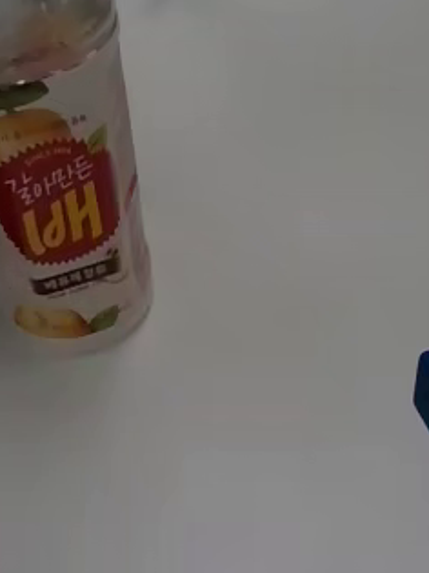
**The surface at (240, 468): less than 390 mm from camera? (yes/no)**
yes

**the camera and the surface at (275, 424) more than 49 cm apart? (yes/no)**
no

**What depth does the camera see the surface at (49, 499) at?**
26.2 cm or so.

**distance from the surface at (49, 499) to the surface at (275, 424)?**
That's roughly 8.8 cm.

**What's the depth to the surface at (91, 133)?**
The camera is 22.3 cm from the surface at (91, 133).

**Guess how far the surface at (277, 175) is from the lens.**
Somewhere near 37.5 cm.

